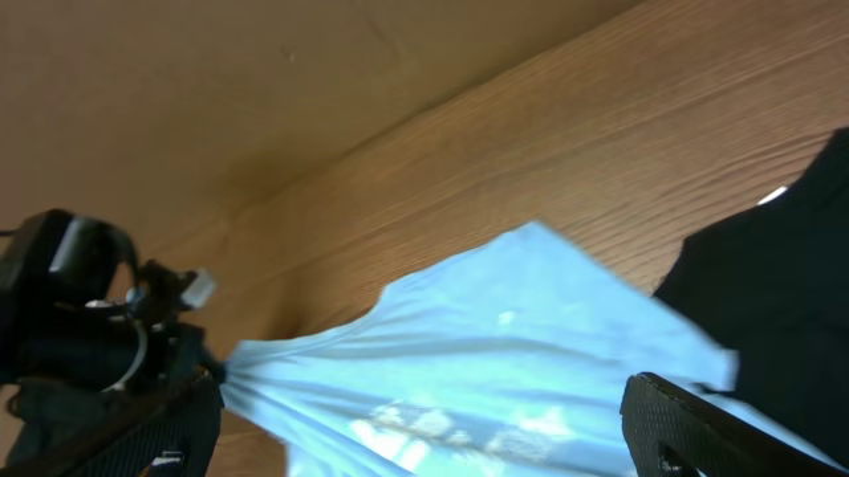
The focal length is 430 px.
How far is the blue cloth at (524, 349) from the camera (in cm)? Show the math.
Actual size ≈ 52.8 cm
Endpoints: (236, 349), (724, 349)
Size in the image = 724 - 236 = 488 px
Distance = focal length * actual size / size in the image = 430 * 52.8 / 488 = 46.5 cm
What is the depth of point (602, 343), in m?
0.42
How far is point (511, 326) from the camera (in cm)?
46.3
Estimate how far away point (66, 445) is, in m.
0.06
